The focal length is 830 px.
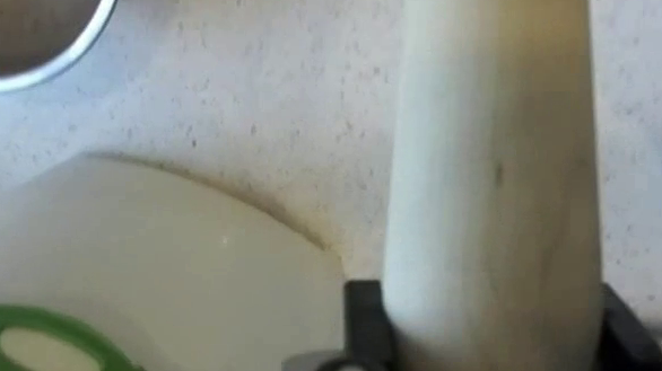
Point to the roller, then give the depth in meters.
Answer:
(498,98), 0.153 meters

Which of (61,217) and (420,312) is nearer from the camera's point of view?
(420,312)

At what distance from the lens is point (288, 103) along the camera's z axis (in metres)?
0.468

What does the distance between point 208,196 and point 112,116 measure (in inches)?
3.02

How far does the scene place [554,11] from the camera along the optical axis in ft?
0.525

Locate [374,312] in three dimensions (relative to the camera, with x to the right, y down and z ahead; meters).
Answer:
(0.008, 0.023, 0.150)

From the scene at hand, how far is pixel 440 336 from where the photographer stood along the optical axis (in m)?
0.144

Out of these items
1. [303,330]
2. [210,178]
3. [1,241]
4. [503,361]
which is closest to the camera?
[503,361]

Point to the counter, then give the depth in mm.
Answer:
[272,53], 455 mm

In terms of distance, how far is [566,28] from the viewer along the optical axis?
0.160 m

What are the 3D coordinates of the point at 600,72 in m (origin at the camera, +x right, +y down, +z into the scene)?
(0.133, -0.055, 0.417)

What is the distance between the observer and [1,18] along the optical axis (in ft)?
1.495

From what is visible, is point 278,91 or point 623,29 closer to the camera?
point 623,29

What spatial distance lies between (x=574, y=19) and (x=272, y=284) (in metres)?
0.309

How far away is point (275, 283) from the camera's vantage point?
0.452 meters

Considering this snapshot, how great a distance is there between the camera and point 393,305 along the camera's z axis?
0.151 m

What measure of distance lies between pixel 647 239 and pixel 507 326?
0.341 metres

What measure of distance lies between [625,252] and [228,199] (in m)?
0.230

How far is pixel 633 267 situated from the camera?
46.2 centimetres
